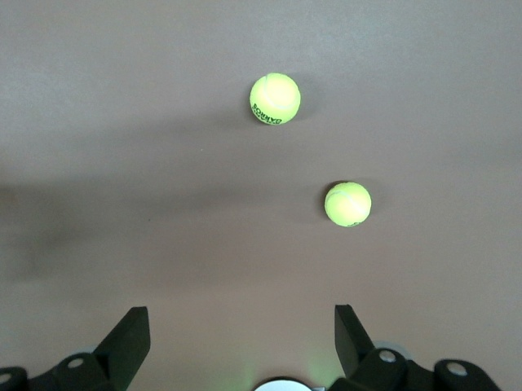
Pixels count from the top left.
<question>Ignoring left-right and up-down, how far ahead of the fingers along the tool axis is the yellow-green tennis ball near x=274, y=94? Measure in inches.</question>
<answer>10.1</answer>
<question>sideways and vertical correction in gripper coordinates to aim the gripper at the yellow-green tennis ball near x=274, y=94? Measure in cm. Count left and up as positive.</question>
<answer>[-2.8, 16.2]</answer>
